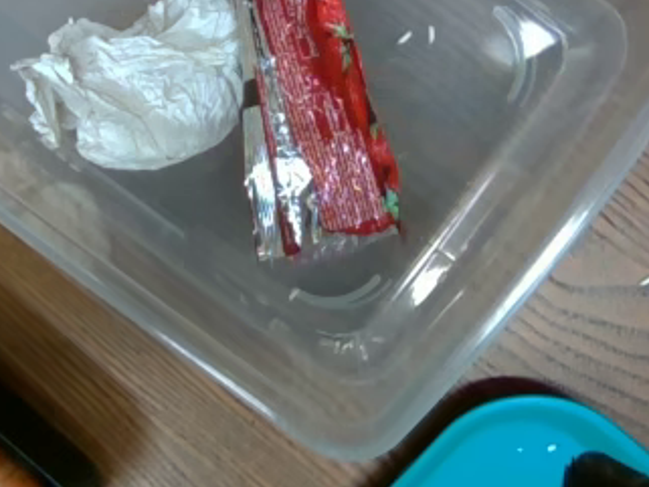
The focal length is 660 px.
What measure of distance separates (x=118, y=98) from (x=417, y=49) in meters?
0.13

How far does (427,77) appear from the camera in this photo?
0.945ft

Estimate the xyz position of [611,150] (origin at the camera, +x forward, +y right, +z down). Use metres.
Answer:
(0.287, 0.118, -0.039)

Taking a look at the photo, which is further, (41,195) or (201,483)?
(201,483)

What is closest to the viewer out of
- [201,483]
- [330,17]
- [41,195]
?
[330,17]

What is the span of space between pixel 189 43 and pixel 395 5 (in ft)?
0.31

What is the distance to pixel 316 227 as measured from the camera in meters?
0.25

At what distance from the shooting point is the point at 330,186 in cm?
24.4

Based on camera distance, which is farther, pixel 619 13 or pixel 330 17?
pixel 619 13

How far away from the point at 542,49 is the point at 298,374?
174 mm

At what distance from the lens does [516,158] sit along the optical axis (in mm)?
289

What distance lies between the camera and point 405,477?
29.0 centimetres

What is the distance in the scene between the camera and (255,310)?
0.958 ft

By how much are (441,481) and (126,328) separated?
0.16m

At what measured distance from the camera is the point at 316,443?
0.627 feet

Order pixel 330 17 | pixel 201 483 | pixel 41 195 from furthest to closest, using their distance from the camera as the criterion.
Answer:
pixel 201 483 > pixel 41 195 > pixel 330 17

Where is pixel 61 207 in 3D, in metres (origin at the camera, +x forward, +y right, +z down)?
(0.281, -0.117, -0.016)

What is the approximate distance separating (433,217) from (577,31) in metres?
0.10

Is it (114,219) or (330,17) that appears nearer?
(330,17)

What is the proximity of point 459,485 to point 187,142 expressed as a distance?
19.0cm

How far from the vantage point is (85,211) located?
0.942ft

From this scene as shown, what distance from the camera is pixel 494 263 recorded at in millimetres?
294

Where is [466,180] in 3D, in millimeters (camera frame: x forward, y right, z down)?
(290, 59, -27)
